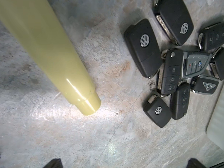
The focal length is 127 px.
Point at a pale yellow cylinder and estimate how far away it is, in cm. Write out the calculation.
Pixel: (32, 36)
Edges: (24, 49), (58, 20)
Span in pixels = sqrt((58 - 24)^2 + (49 - 20)^2) = 45 px
Physical span: about 3.1 cm
Depth = focal length * physical span / span in pixels = 127 * 3.1 / 45 = 8.7 cm
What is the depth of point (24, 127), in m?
0.133
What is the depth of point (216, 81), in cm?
24.0
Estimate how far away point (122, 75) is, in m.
0.165
